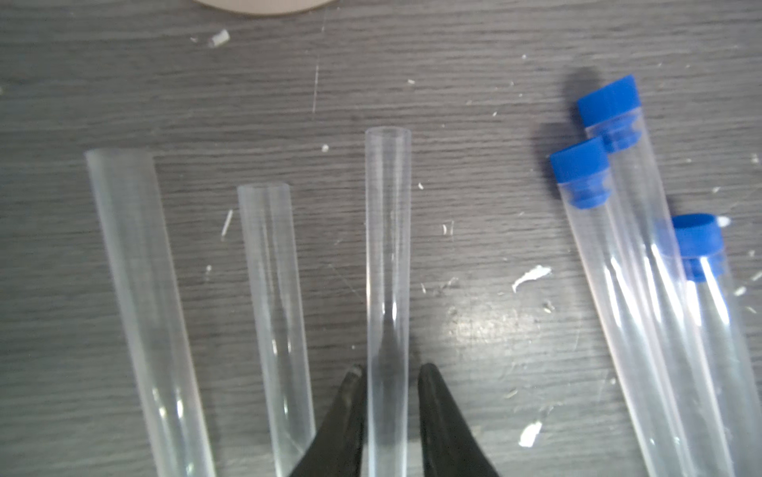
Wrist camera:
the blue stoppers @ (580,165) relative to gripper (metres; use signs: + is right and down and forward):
[+0.06, -0.07, +0.03]
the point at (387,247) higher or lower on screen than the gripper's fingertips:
higher
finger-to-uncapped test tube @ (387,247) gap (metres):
0.05
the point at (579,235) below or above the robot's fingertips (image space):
above
